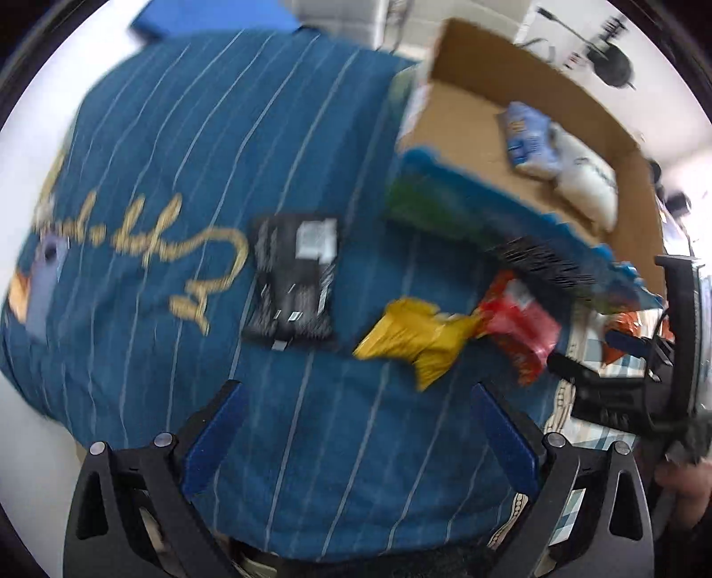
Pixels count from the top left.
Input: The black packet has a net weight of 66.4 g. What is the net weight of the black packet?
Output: The black packet's net weight is 66.4 g.
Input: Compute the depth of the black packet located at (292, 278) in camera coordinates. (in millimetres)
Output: approx. 230 mm
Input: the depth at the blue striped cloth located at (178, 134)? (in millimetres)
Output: approx. 234 mm
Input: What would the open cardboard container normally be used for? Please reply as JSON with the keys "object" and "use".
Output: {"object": "cardboard box", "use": "holding, storing or carrying items"}
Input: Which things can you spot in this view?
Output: I can see a striped cloth, several packets, an open cardboard box, gripper fingers and another black gripper or robot part at the right.
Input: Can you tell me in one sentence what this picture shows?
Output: A wrist or hand-held gripper camera looks down on a blue striped cloth with a few shiny packets lying on it beside an open cardboard box.
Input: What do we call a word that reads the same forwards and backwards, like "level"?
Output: It is called a palindrome.
